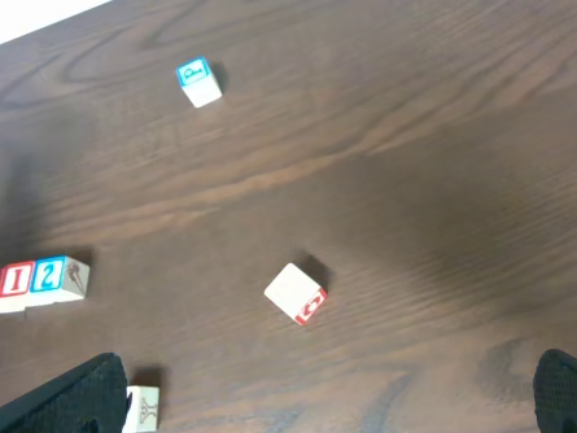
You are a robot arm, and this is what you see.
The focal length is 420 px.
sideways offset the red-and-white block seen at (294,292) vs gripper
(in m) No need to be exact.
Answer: left: 0.02 m
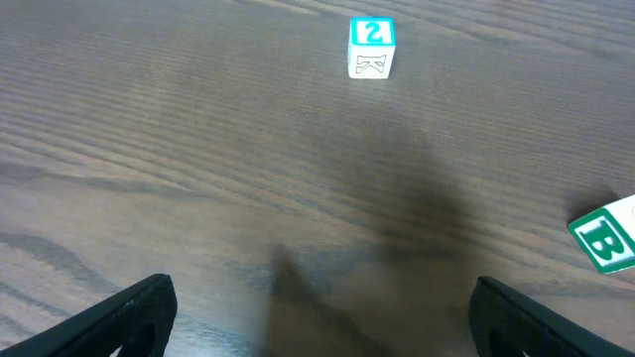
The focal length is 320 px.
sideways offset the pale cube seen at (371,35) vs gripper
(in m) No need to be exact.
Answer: right: 0.03 m
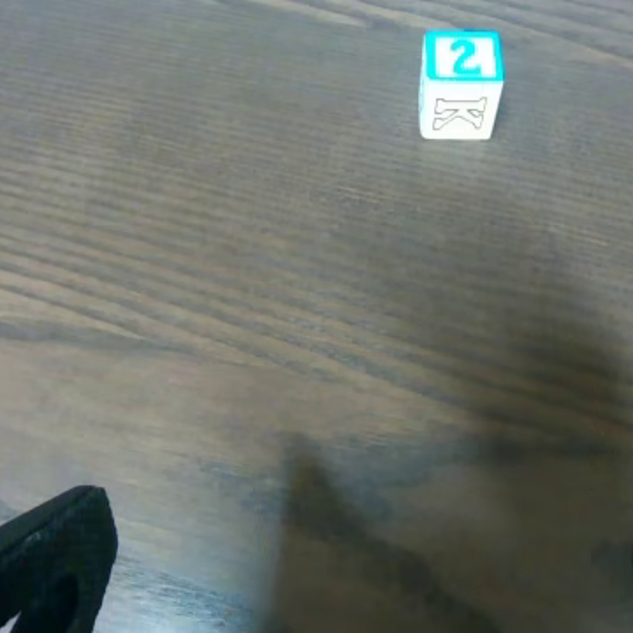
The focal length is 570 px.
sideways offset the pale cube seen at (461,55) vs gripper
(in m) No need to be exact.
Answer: right: 0.04 m
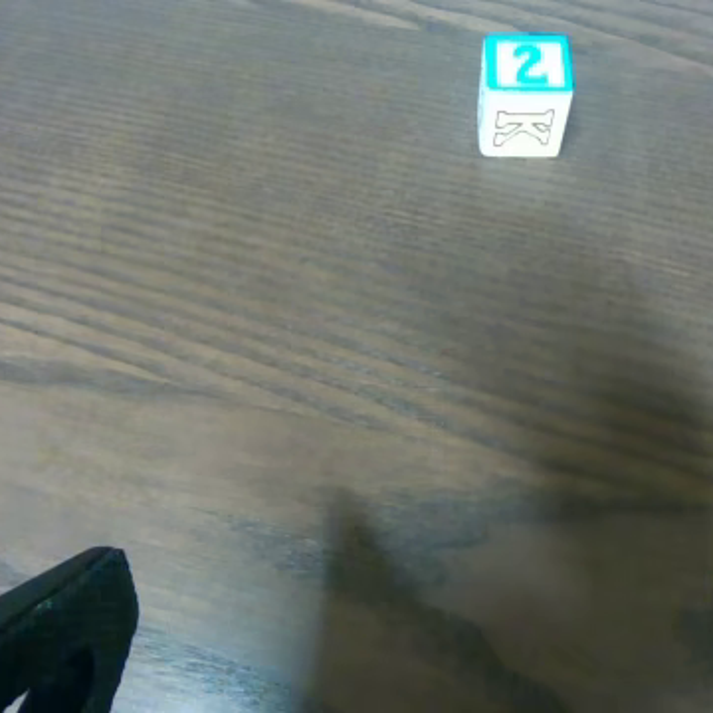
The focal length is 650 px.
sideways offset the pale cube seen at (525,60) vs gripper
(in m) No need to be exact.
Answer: right: 0.04 m
